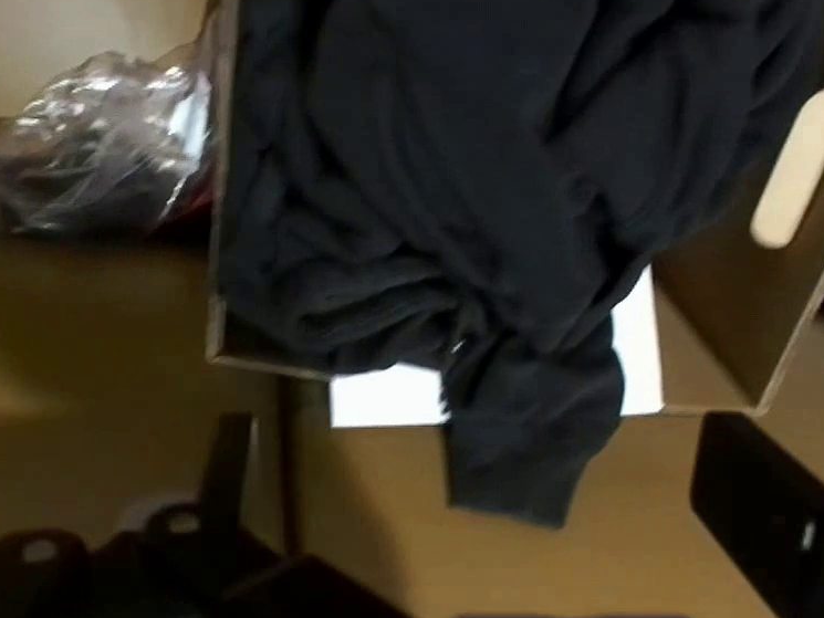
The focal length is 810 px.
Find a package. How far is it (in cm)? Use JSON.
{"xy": [91, 169], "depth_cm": 64.0}
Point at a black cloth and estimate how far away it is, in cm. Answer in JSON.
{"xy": [504, 125], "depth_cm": 38.8}
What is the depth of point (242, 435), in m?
0.146
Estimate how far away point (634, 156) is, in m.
0.417
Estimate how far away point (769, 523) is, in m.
0.135
